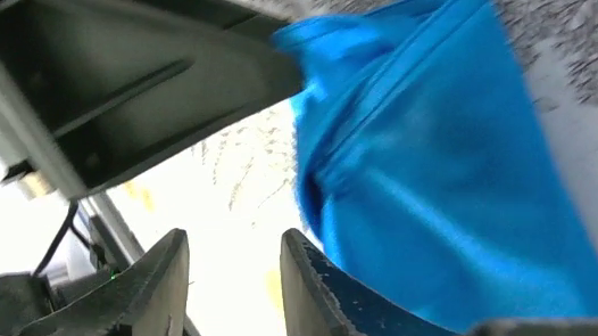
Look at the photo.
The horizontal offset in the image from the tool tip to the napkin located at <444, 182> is 5.9cm right.
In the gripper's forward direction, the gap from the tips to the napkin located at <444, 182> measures 0.6cm.
